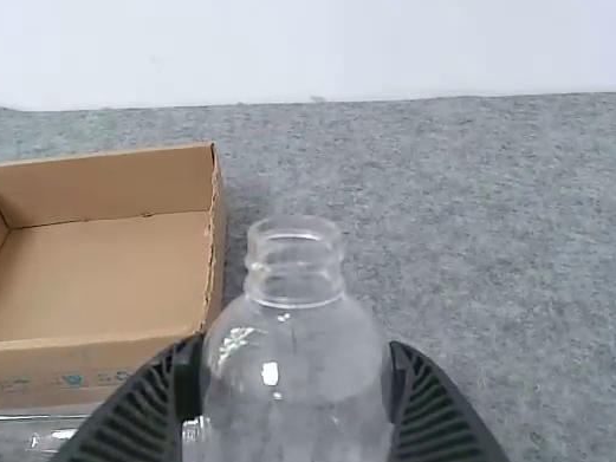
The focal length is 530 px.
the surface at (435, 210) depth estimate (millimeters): 362
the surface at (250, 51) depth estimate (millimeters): 461
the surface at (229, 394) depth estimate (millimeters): 114
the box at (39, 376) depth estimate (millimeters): 241
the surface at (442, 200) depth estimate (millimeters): 369
